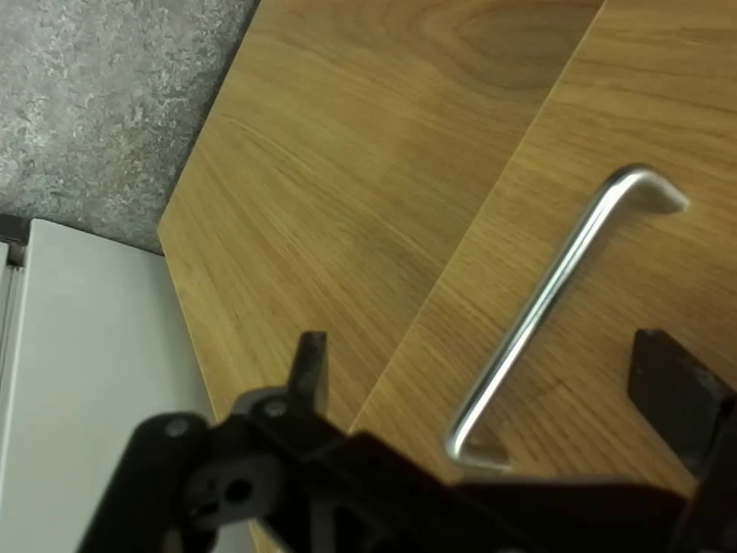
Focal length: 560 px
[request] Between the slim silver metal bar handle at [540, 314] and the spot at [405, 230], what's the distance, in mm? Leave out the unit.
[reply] 158
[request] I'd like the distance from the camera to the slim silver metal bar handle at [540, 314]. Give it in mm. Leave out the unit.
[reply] 167
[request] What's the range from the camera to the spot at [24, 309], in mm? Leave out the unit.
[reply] 603
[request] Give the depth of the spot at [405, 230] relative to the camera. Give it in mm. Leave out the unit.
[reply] 318
